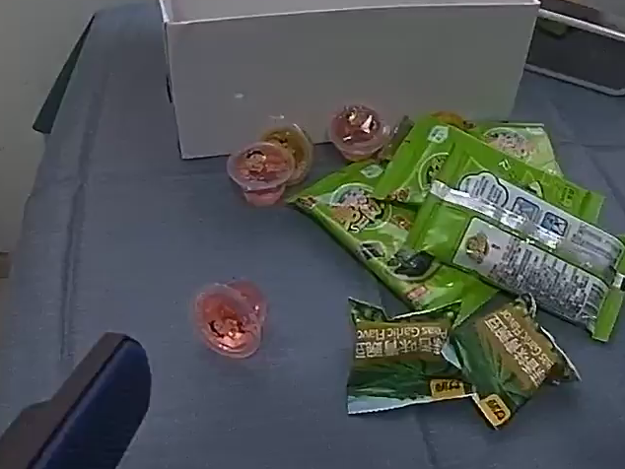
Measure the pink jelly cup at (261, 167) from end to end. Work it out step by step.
True span ≈ 4.4 cm
Endpoints: (246, 146), (282, 195)
Span in the image = sqrt((282 - 246)^2 + (195 - 146)^2) = 61 px
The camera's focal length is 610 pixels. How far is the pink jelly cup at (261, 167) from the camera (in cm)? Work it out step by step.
Depth = focal length * true span / span in the image = 610 * 4.4 / 61 = 44.0 cm
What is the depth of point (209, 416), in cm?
30.3
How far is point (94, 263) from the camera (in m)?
0.367
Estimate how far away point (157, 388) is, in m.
0.310
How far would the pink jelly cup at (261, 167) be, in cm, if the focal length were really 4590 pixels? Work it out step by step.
Depth = focal length * true span / span in the image = 4590 * 4.4 / 61 = 331.1 cm
